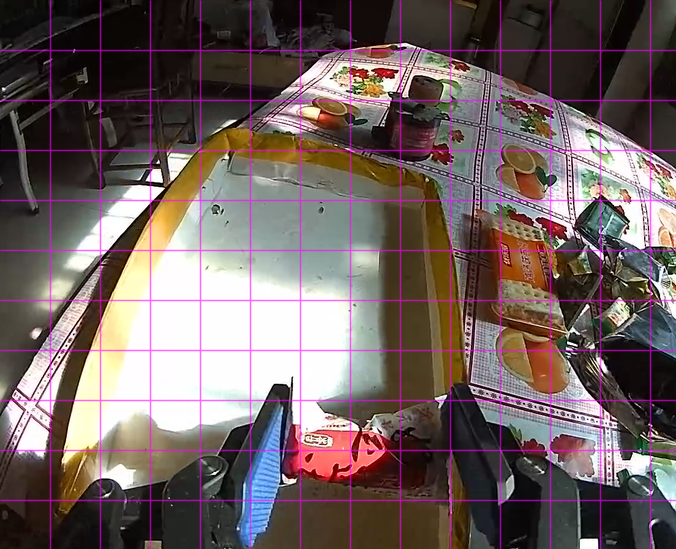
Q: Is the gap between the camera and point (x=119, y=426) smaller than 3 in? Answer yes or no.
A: No.
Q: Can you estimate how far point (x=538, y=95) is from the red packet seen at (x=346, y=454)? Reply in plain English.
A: As the crow flies, the red packet seen at (x=346, y=454) to point (x=538, y=95) is 24.8 in.
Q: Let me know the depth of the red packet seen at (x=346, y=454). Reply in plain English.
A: The estimated depth of the red packet seen at (x=346, y=454) from the camera is 4.0 in.
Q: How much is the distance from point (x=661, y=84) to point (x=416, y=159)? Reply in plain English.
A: Measured point to point, point (x=661, y=84) and point (x=416, y=159) are 85.8 in apart.
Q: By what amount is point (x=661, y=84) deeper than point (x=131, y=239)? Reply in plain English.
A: In this image, point (x=661, y=84) is behind point (x=131, y=239) by roughly 41.4 in.
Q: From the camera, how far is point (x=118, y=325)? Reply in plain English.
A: From where the picture was taken, point (x=118, y=325) is about 7.0 in away.
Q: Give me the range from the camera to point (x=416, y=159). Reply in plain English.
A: The distance between the lens and point (x=416, y=159) is 15.7 in.
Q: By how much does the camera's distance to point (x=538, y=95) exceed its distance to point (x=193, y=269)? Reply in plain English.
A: From the camera, point (x=538, y=95) is more distant than point (x=193, y=269) by 10.1 in.
